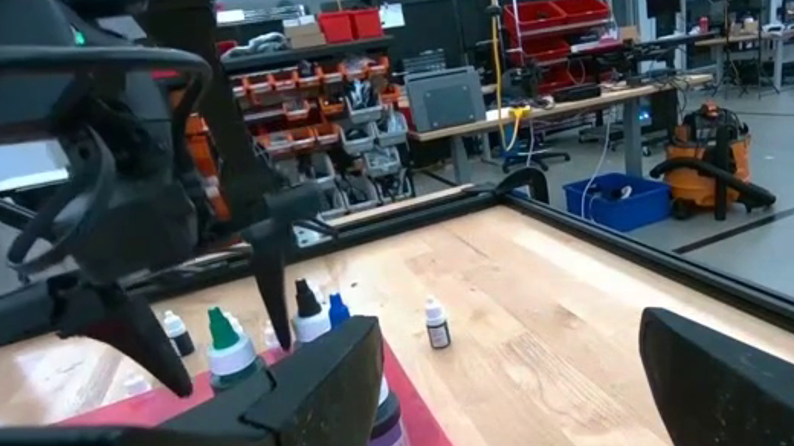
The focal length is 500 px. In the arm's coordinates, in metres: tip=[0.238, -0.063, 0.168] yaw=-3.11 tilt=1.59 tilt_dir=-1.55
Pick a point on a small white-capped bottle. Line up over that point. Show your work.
Small white-capped bottle: at (438, 332)
Where the gripper would land: below the picture
Error right in the picture: about -0.062 m
Error up in the picture: about 0.287 m
Picture right, in the arm's axes = (cos(yaw), sin(yaw)) = (cos(-3.11), sin(-3.11)) = (-1.000, -0.032)
Picture up, in the arm's axes = (-sin(yaw), cos(yaw)) = (0.032, -1.000)
Move = error right * picture right + error up * picture up = -0.062 * (-1.000, -0.032) + 0.287 * (0.032, -1.000) = (0.071, -0.285) m
Target = tip + move = (0.238, -0.063) + (0.071, -0.285) = (0.309, -0.348) m
Distance to move = sqrt(0.071^2 + (-0.285)^2) = 0.294 m
Lined up to begin with (within 0.02 m)? 0.294 >= 0.02, so no
